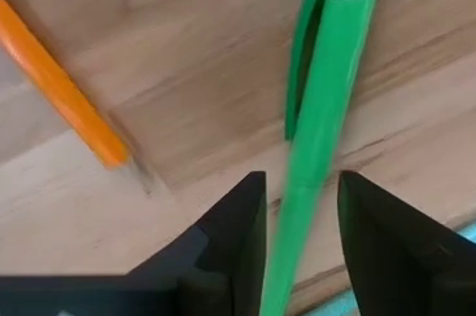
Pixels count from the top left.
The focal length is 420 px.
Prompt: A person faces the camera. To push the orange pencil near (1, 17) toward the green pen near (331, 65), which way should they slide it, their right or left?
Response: left

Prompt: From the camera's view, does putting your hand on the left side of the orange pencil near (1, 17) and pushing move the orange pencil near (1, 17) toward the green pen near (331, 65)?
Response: yes

